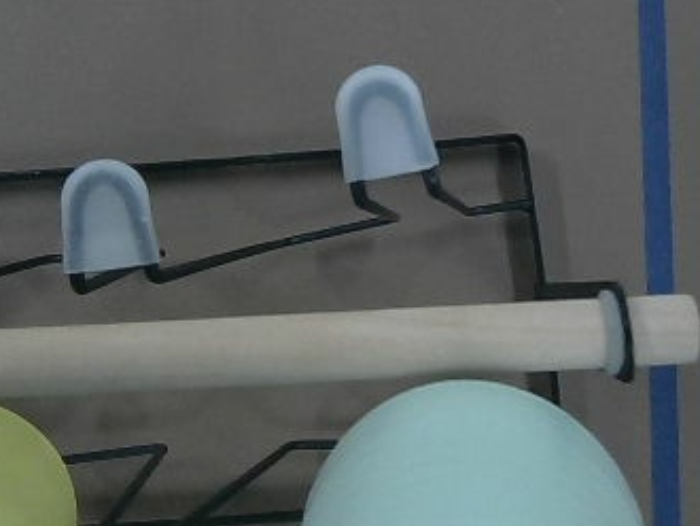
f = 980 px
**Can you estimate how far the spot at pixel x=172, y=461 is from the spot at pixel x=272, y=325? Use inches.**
Around 7.7in, point to point.

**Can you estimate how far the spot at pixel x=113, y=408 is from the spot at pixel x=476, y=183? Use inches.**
Around 6.3in, point to point.

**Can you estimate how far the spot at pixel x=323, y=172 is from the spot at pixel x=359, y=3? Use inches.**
Around 2.7in, point to point.

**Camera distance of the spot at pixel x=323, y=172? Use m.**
0.376m or so.

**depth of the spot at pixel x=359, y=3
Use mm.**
Estimated at 374mm.

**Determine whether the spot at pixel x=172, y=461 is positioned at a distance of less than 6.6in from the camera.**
Nope

